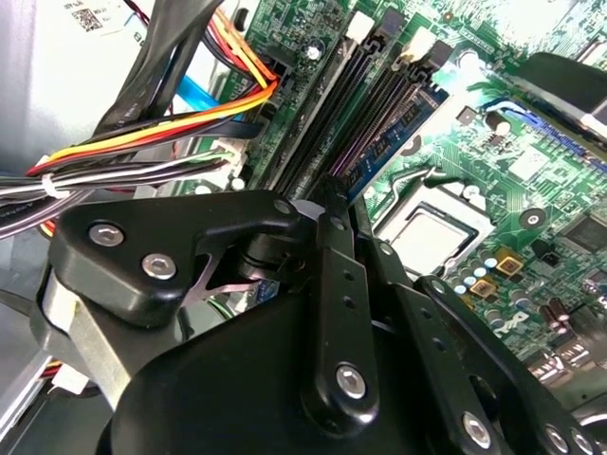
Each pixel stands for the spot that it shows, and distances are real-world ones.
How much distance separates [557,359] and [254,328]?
234mm

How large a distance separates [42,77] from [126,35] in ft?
0.33

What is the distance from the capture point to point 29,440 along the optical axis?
204 millimetres

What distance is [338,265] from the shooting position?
99 millimetres

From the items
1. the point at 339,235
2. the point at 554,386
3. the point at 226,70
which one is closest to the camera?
the point at 339,235

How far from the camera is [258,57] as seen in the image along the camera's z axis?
0.411 feet

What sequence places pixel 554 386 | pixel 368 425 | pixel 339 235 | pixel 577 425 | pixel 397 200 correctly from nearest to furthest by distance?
pixel 368 425
pixel 577 425
pixel 339 235
pixel 397 200
pixel 554 386

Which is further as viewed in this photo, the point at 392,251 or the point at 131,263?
the point at 392,251

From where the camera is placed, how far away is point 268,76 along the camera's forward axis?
0.12 metres

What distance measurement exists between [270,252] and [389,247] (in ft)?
0.15

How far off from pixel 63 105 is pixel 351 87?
5.71 inches

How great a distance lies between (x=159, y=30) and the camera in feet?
0.28

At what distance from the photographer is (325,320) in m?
0.08

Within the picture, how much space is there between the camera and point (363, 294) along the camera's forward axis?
0.09 meters

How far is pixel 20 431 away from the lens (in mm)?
190

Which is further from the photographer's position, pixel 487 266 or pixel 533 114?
pixel 487 266

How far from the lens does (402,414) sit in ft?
0.24

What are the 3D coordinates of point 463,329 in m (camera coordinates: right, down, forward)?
(0.049, 0.032, 0.113)

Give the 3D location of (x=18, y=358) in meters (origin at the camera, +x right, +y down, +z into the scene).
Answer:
(-0.106, 0.050, 0.139)

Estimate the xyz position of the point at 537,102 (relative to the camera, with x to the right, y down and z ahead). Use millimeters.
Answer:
(81, -42, 128)

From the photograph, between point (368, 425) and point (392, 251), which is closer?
point (368, 425)

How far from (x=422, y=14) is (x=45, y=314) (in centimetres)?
14.9
